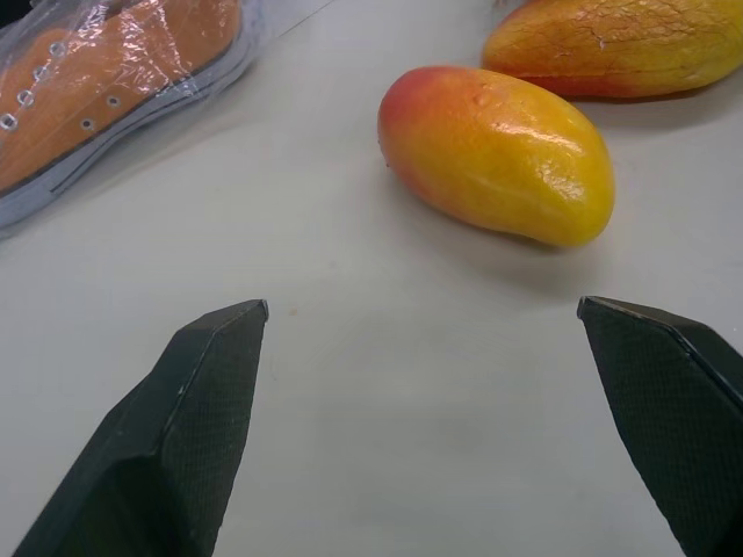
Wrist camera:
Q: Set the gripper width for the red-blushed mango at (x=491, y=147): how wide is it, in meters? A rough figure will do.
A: It's about 0.05 meters across.
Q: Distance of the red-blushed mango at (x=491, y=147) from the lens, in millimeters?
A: Looks like 159 millimeters.
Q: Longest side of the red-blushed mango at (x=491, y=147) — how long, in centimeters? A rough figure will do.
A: Probably 9 centimeters.
